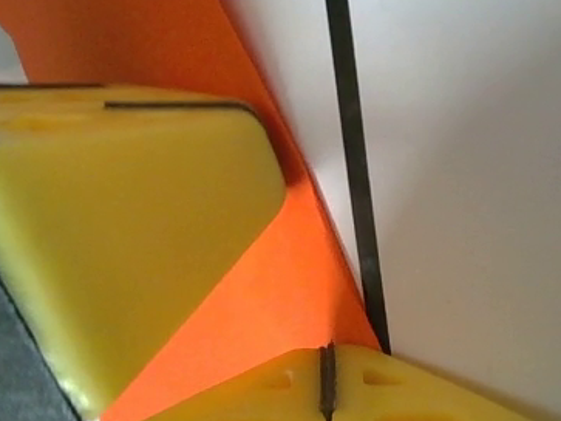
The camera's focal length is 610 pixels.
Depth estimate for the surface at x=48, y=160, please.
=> 7.0 centimetres
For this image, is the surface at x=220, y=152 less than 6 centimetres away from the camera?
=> no
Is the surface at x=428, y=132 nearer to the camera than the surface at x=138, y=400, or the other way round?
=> the surface at x=428, y=132
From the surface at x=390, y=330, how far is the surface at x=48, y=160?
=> 5.1 centimetres
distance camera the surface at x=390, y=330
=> 8.7 centimetres
